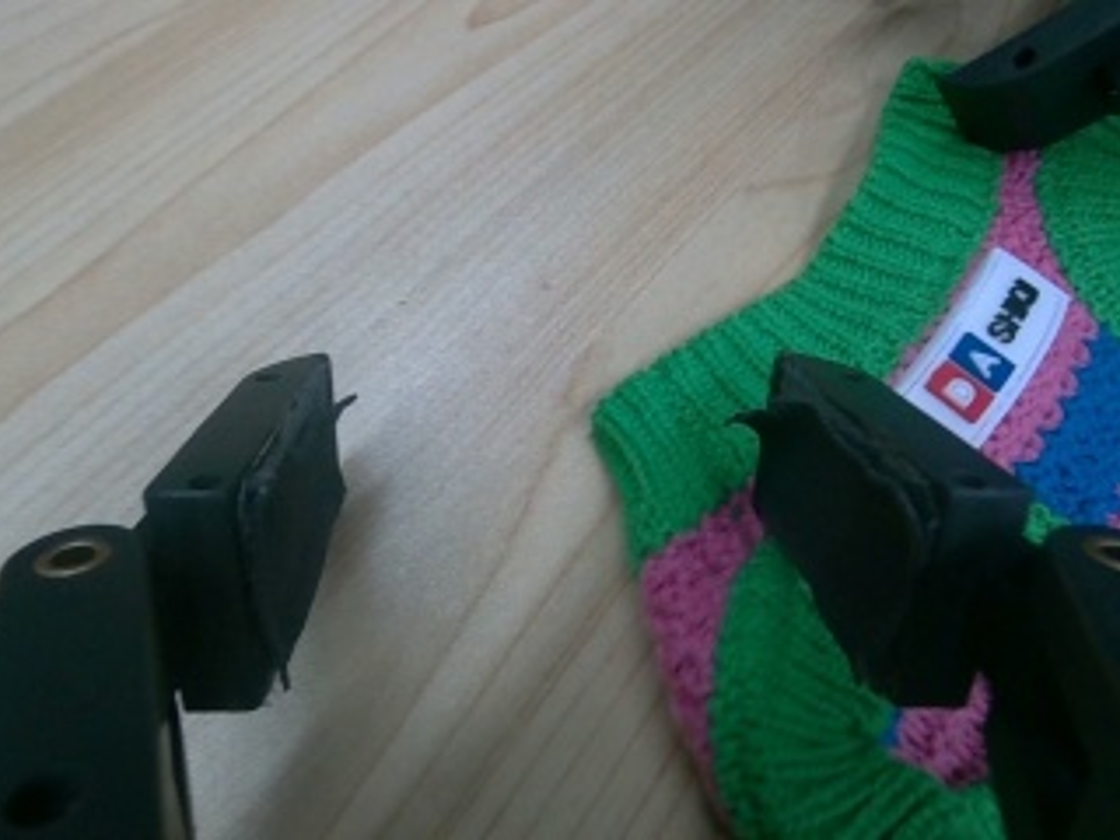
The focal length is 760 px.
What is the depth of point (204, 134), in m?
0.14
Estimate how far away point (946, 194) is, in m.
0.13
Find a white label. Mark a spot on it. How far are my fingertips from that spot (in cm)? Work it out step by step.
Where the fingertips would meet: at (565, 434), depth ~ 11.2 cm
White label: at (964, 383), depth ~ 11.4 cm
Ahead = object depth - fingertip depth = 11.4 - 11.2 = 0.2 cm
Right of the fingertips ~ 6.0 cm
Down from the fingertips ~ -0.8 cm
Total distance = sqrt(ahead**2 + right**2 + down**2) = sqrt(0.2**2 + 6.0**2 + (-0.8)**2) = 6.1 cm
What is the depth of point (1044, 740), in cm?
6.0
